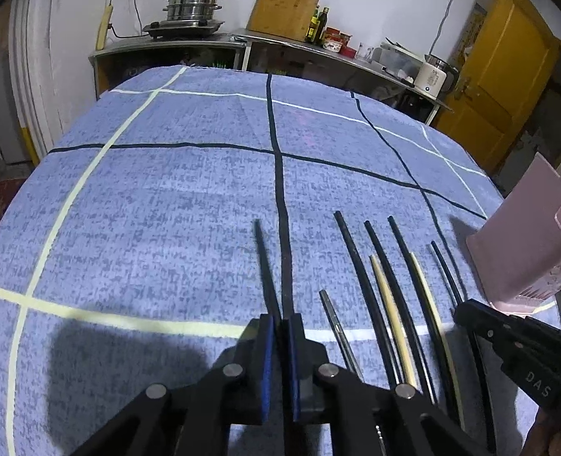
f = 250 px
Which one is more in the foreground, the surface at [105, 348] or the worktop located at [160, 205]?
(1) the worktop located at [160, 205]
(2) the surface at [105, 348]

2

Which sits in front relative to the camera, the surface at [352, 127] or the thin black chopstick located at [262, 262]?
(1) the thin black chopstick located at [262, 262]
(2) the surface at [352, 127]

1

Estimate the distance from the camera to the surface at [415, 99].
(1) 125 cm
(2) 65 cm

1

